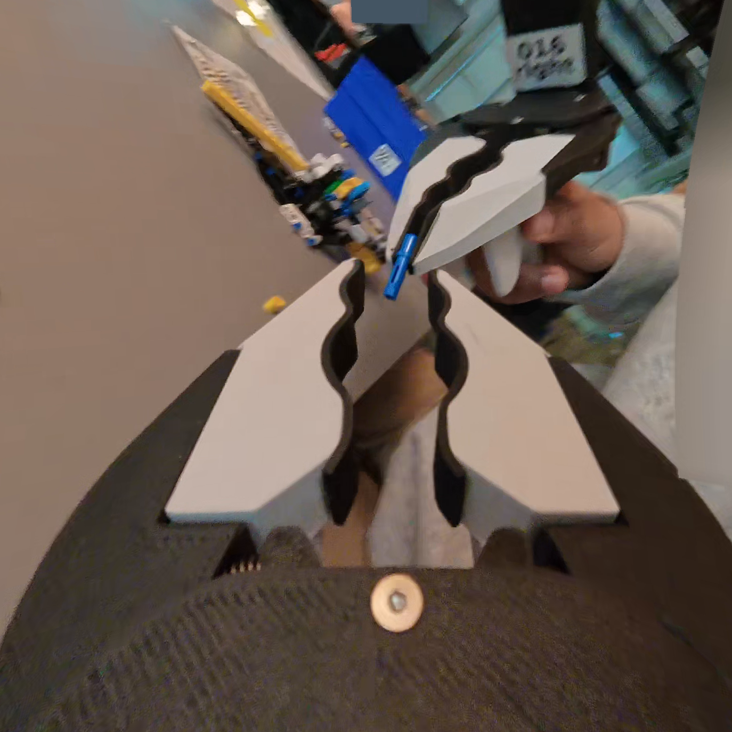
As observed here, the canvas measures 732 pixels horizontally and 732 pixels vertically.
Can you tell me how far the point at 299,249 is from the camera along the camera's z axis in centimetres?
32.7

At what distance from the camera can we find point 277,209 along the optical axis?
337 millimetres

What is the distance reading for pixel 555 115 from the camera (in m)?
0.183

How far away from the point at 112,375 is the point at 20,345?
0.027 m

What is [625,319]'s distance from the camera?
29.9cm

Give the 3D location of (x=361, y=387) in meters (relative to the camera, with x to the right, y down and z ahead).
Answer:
(-0.001, 0.011, 0.283)

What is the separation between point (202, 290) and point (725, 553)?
0.219 m

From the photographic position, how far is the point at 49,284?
164 mm

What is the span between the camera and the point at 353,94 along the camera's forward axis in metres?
0.635

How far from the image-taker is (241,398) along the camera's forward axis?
3.43 inches

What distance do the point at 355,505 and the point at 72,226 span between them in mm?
216

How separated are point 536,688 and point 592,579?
17mm

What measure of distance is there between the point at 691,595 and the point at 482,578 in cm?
2.7

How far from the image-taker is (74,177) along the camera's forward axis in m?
0.199

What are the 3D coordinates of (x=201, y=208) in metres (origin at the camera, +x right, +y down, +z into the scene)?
(-0.099, -0.098, 0.260)

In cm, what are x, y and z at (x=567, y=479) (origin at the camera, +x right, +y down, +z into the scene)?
(3.3, 1.8, 6.9)

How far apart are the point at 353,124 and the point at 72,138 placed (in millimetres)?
540

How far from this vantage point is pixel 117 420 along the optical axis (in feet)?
0.514
